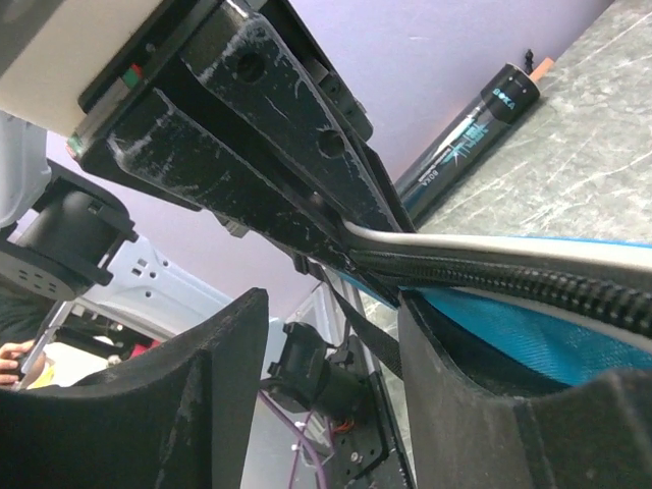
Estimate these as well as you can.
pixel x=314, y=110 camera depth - 5 inches
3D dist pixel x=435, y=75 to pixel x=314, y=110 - 24 inches
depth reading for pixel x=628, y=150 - 17 inches
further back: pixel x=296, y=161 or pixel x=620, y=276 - Pixel x=296, y=161
